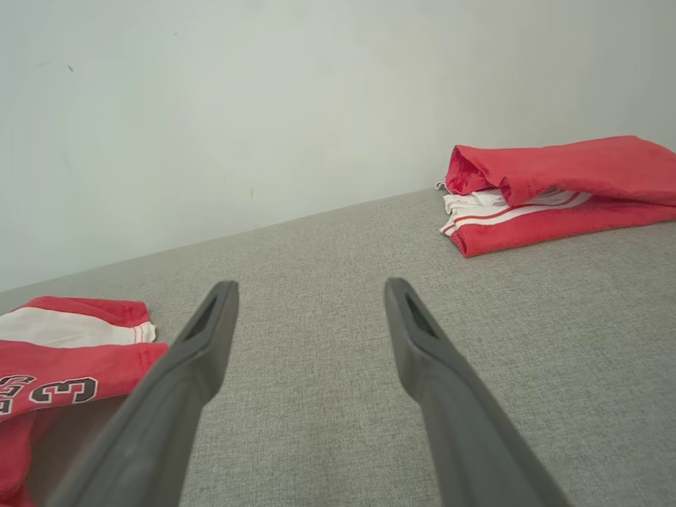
Camera-to-spot at pixel x=372, y=191 range?
Options: 608mm | 3734mm | 2039mm | 1113mm
608mm
Guess how far the spot at pixel x=623, y=64 is from the lens.
Options: 87mm | 159mm | 538mm | 293mm
538mm
From where this photo was taken, how far away is the spot at pixel x=117, y=68?
Options: 1481mm | 734mm | 1043mm | 517mm
517mm
Which of the spot at pixel x=47, y=443 or the spot at pixel x=672, y=116 is the shorter distance from the camera?
Options: the spot at pixel x=47, y=443 | the spot at pixel x=672, y=116
the spot at pixel x=47, y=443
